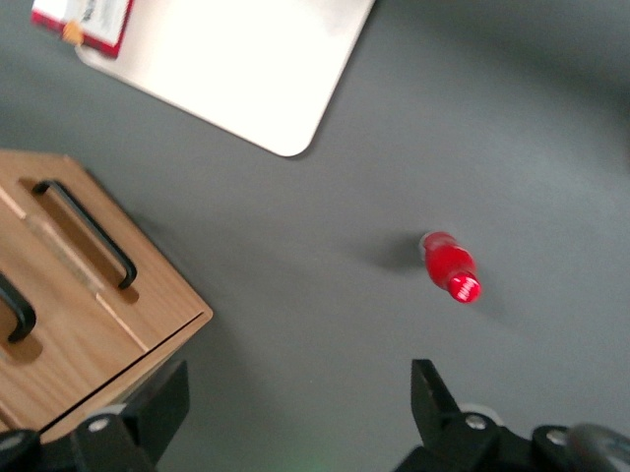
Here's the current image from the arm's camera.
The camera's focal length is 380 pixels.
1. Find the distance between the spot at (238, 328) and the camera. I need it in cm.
60.8 centimeters
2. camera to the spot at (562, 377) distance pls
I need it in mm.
545 millimeters
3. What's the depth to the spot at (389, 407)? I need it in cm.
59.4 centimeters
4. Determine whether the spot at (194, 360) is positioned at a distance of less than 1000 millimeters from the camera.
yes
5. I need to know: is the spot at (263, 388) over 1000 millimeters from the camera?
no
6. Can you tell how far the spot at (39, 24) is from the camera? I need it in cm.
46.0 centimeters
